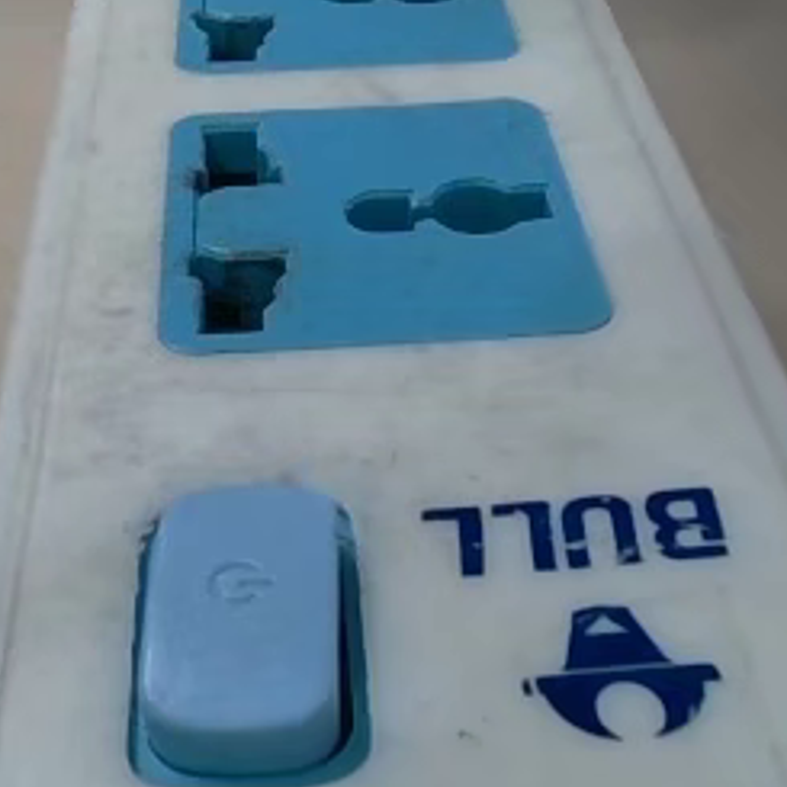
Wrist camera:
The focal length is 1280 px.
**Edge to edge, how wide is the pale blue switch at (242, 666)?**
~0.4 in

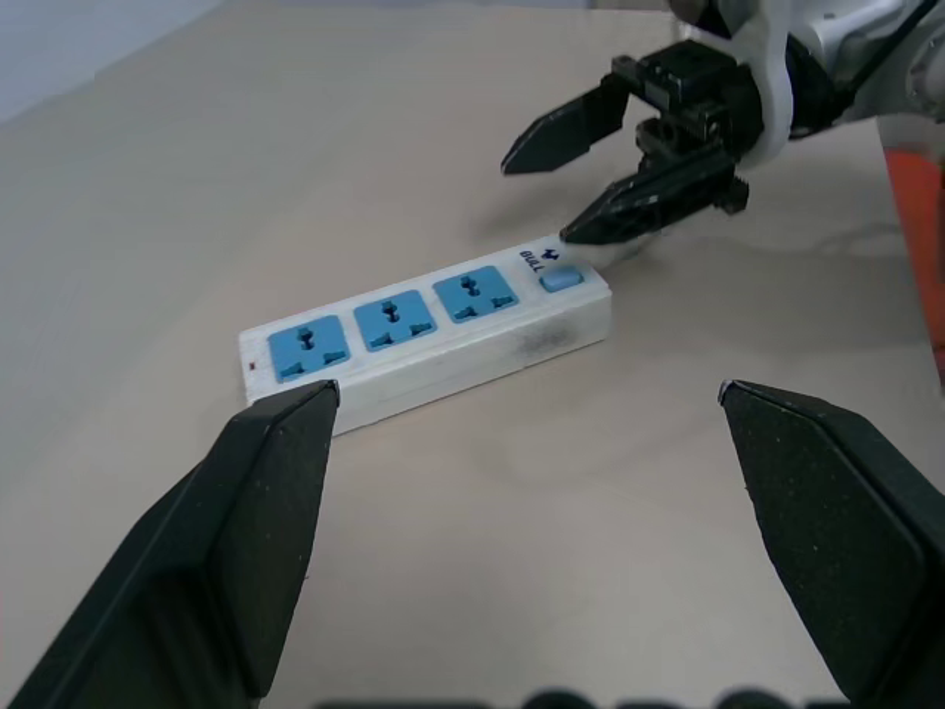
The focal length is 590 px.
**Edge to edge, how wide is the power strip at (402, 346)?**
~2.4 in

